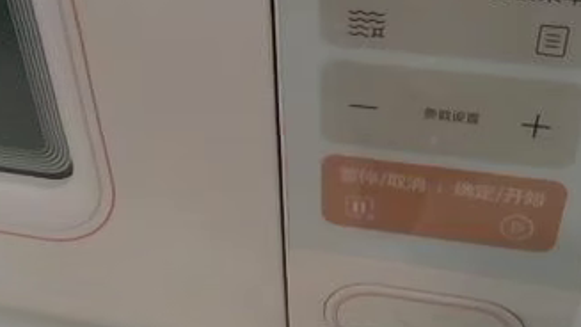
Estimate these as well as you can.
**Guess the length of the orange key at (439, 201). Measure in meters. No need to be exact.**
Maybe 0.06 meters.

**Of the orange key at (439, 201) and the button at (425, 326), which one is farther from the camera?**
The button sits farther back.

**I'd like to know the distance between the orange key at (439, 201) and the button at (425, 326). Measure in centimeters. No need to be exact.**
5 centimeters

